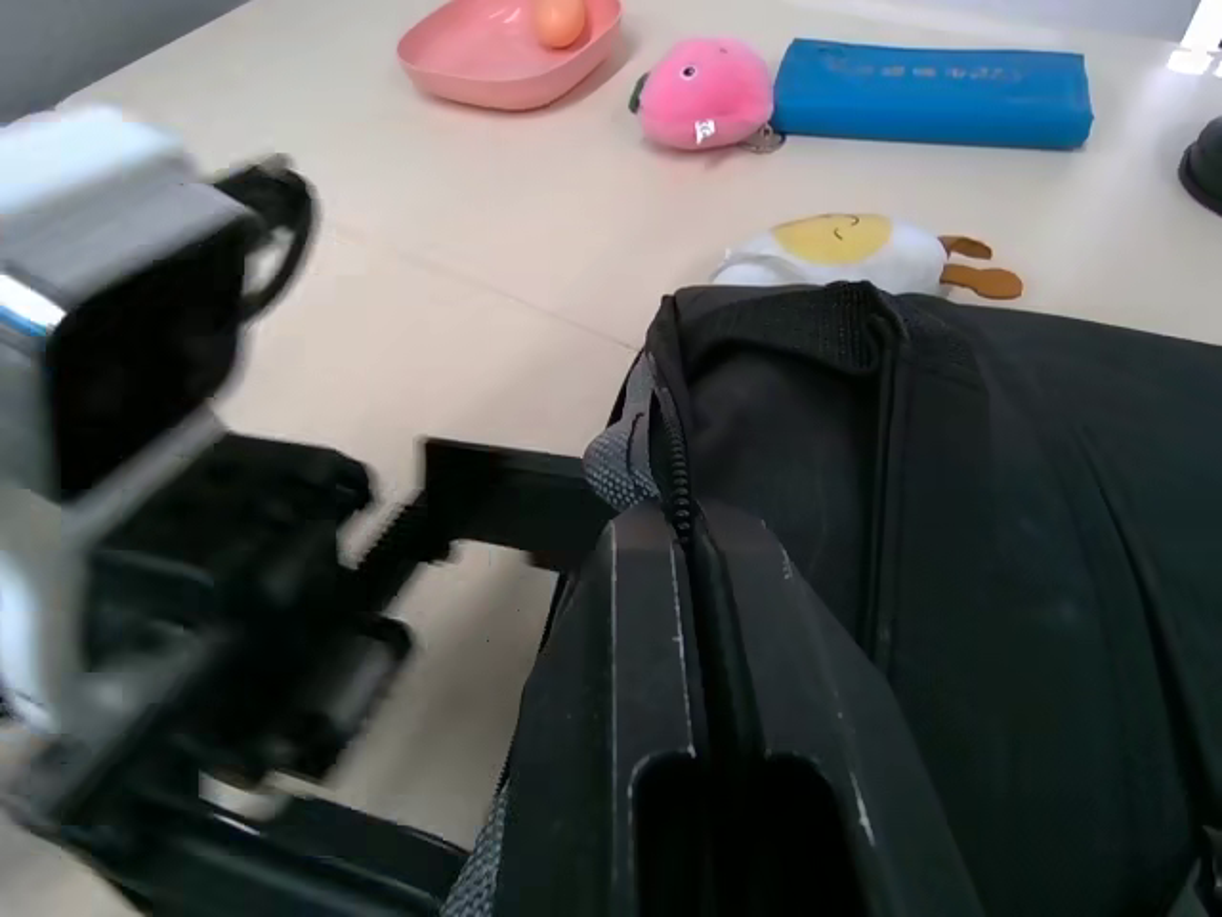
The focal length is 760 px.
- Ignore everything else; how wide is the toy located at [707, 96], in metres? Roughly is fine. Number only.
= 0.08
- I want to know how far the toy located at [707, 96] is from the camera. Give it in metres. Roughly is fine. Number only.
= 0.45
